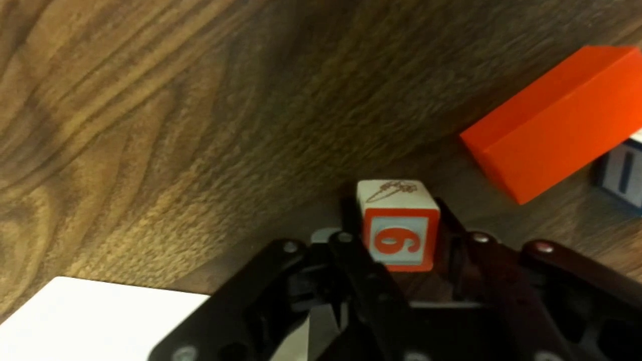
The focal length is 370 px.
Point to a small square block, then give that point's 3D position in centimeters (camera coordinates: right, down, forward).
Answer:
[400, 240], at (3.1, 2.4, 14.9)

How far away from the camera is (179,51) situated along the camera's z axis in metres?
0.151

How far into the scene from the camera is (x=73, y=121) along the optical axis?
0.162 metres

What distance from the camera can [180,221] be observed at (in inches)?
7.10

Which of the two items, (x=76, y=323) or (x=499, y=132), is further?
(x=76, y=323)

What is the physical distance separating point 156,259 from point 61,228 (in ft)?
0.156

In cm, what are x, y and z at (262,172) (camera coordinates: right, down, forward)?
(-2.8, -0.5, 17.1)

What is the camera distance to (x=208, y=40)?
0.150m

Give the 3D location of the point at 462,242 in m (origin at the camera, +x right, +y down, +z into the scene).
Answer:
(0.048, 0.021, 0.127)

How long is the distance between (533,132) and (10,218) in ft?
0.775

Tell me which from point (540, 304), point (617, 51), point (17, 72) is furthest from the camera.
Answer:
point (17, 72)

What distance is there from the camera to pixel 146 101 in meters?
0.158

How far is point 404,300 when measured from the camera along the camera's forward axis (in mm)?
89

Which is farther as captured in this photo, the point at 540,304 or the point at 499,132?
the point at 499,132

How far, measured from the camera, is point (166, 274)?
191mm

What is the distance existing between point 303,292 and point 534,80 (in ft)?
0.423

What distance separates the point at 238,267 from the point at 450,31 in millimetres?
147

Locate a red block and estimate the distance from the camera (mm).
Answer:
(561, 125), 133 mm

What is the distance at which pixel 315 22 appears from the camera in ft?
0.482
